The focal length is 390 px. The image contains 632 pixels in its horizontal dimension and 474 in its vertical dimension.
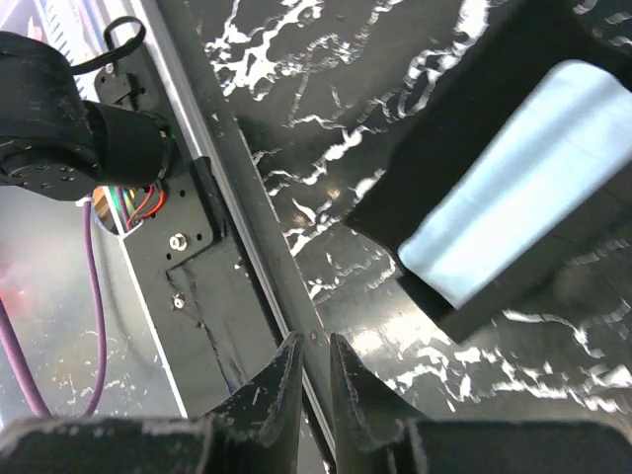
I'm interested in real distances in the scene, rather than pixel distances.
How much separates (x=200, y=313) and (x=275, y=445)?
26.3 cm

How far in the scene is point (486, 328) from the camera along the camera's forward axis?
23.5cm

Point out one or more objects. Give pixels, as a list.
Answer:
- case (504,189)

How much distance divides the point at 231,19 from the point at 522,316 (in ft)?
0.926

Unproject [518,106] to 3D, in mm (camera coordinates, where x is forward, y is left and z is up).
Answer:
(207, -107, 73)

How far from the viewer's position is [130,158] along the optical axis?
251 mm

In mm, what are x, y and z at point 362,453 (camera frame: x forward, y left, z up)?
(64, -7, -36)

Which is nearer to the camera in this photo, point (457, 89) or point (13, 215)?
point (457, 89)

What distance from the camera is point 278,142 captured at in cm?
28.0

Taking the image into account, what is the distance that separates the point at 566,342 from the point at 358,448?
20.7 cm

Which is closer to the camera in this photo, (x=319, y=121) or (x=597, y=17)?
(x=597, y=17)

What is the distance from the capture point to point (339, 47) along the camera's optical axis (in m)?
0.251

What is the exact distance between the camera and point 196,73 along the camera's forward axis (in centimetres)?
30.1

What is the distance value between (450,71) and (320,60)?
87mm

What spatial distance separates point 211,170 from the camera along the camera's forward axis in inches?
11.31

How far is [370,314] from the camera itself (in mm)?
263

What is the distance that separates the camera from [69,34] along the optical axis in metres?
0.353

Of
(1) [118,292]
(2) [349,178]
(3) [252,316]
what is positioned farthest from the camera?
(1) [118,292]
